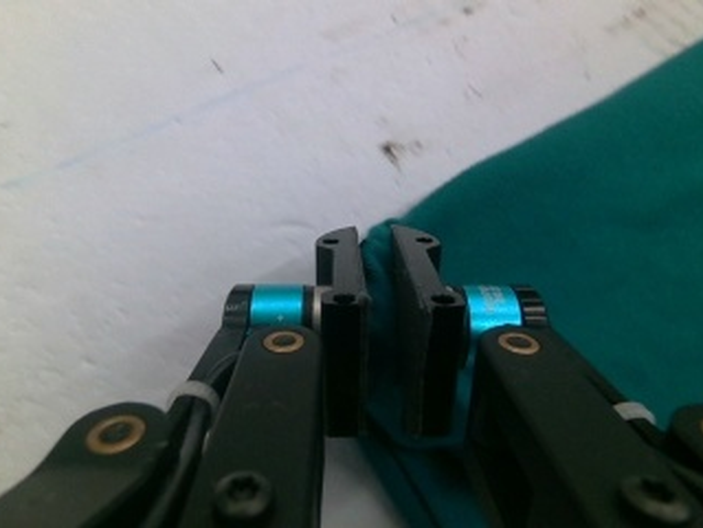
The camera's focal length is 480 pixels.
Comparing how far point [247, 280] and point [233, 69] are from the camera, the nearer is point [247, 280].
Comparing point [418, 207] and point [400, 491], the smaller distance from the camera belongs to point [400, 491].
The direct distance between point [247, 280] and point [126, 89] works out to 7 centimeters.
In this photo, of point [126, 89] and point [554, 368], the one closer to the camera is point [554, 368].
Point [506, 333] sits 8 centimeters from the camera.
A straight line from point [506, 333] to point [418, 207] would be 6 centimeters long.
